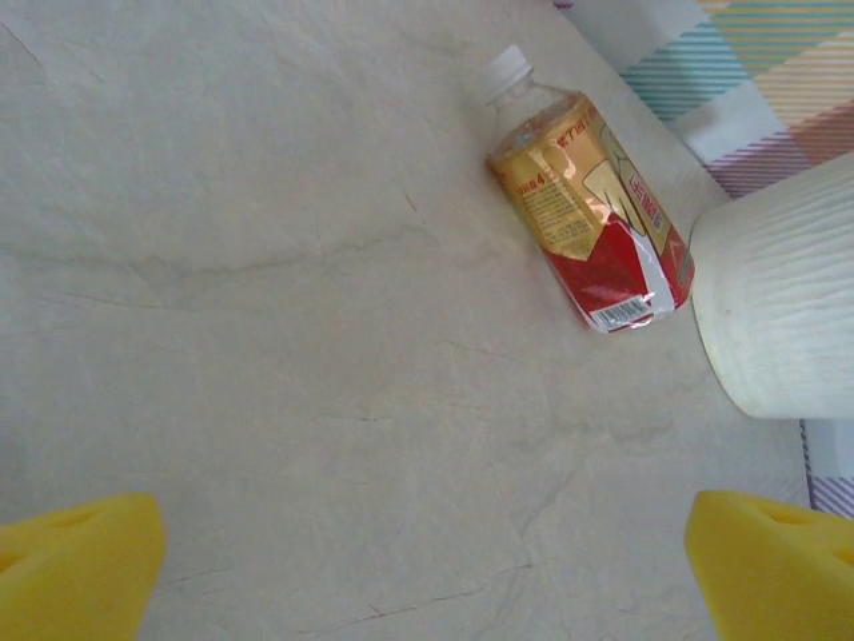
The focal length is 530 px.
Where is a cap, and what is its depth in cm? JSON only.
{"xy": [499, 74], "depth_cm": 28.6}
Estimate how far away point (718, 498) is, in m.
0.085
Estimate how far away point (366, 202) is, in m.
0.255
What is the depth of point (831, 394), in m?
0.426
